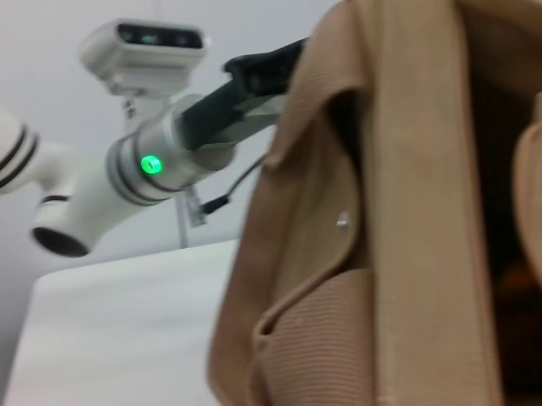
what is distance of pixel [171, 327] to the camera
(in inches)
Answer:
Approximately 27.8 in.
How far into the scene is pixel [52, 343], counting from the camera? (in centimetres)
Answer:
Its depth is about 70.8 cm.
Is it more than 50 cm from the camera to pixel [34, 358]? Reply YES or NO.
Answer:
YES
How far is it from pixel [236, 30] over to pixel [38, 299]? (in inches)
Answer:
approx 16.3 in
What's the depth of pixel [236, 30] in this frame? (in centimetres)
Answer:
Roughly 83.4 cm from the viewpoint.
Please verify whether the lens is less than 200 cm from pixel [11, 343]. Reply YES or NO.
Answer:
YES
